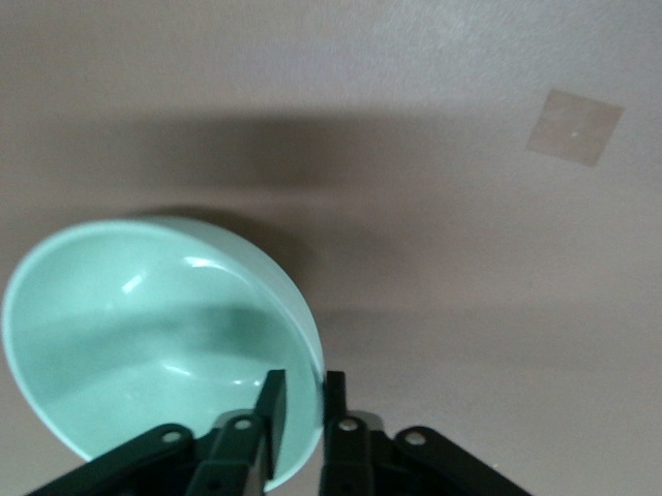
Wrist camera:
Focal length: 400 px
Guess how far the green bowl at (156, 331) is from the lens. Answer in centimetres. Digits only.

20.1

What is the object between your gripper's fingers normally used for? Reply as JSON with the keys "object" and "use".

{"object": "bowl", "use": "holding or serving food"}

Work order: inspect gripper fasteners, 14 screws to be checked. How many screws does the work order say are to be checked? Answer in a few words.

14 screws

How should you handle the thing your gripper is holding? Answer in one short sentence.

Keep a steady, gentle grip on its rim so it doesn't slip or crack.

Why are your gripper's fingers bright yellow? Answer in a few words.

They aren't yellow; they're black.

